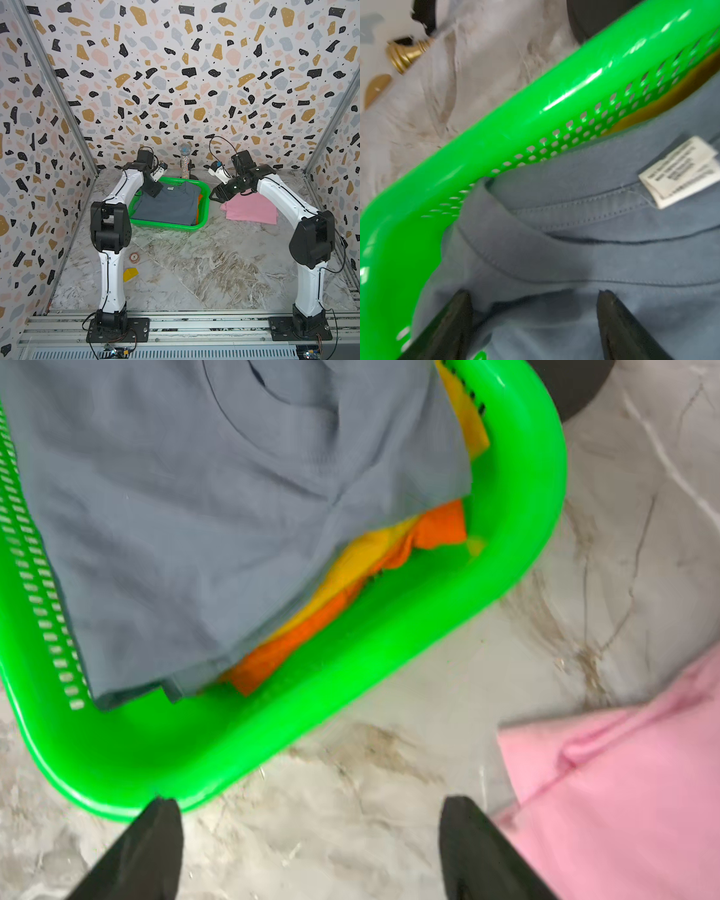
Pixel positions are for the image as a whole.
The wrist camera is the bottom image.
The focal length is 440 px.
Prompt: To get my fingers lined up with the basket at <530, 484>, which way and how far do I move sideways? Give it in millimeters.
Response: 86 mm to the right.

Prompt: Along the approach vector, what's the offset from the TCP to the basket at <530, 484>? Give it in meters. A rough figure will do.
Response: 0.11 m.

